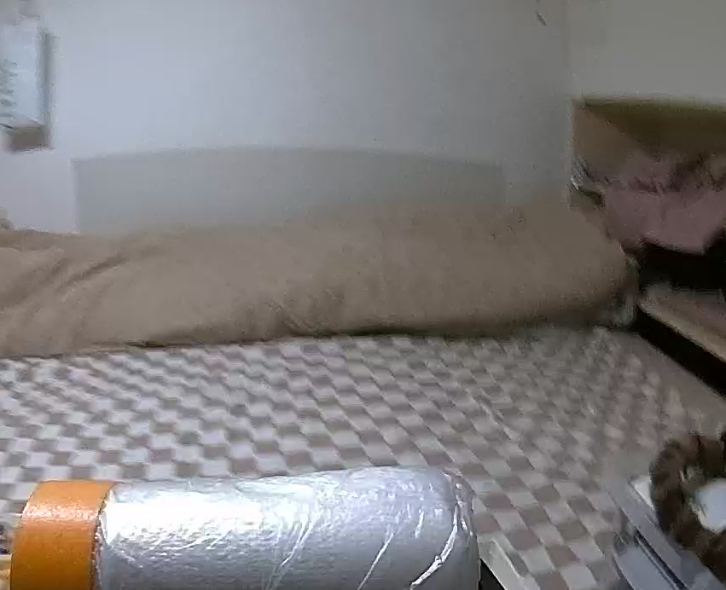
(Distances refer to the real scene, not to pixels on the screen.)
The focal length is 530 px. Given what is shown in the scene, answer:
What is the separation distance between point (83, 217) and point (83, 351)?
38.1cm

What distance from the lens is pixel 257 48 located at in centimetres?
118.9

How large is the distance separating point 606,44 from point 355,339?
3.465ft

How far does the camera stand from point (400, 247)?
46.39 inches

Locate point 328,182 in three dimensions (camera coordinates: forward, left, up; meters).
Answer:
(1.324, 0.081, 0.290)

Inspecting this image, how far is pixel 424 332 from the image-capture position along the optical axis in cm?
115.4

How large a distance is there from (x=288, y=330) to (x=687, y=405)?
82.2 cm

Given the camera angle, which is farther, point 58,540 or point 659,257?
point 659,257

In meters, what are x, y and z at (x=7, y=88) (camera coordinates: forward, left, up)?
(0.992, 0.803, 0.561)

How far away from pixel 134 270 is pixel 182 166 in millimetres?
311

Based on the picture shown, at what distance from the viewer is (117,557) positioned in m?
0.067

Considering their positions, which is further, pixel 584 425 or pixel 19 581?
pixel 584 425

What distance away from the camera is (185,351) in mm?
995

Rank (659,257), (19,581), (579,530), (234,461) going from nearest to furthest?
(19,581)
(579,530)
(234,461)
(659,257)

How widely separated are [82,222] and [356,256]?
66.3 centimetres

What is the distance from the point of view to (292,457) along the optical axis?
25.99 inches

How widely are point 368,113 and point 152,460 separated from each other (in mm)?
1023

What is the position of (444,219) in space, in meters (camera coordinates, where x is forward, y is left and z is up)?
(1.279, -0.201, 0.189)

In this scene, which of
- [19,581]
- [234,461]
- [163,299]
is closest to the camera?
[19,581]

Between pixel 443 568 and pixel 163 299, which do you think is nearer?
pixel 443 568

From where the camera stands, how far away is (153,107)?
3.743 ft

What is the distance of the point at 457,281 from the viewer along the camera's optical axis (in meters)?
1.155

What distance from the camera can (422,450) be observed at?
2.299 ft
